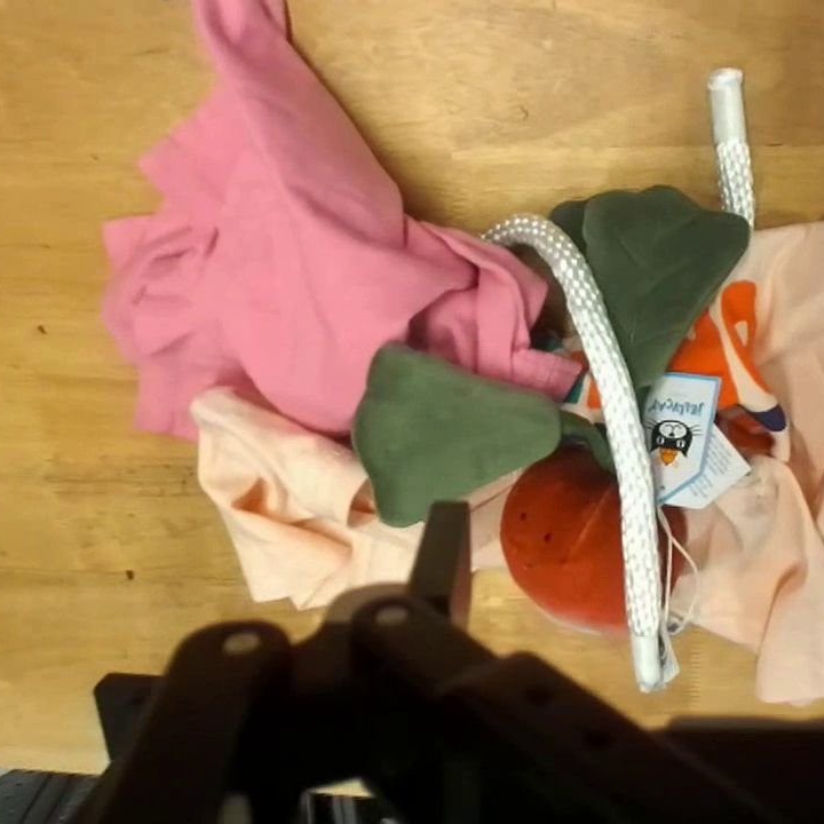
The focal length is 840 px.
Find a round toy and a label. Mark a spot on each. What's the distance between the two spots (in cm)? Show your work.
Round toy: pixel (559, 543), depth ≈ 34.3 cm
Label: pixel (688, 402), depth ≈ 33.7 cm
Gap across the image ≈ 7.7 cm
Depth gap = 34.3 − 33.7 = 0.6 cm
Total distance = √(gap across the image² + depth gap²) = √(7.7² + 0.6²) = 7.7 cm
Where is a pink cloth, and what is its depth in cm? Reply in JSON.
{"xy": [295, 252], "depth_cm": 31.5}
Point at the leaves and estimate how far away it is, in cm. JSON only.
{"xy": [456, 440], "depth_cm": 30.5}
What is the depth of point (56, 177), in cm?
39.6
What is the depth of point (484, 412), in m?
0.310
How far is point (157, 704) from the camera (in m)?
0.094
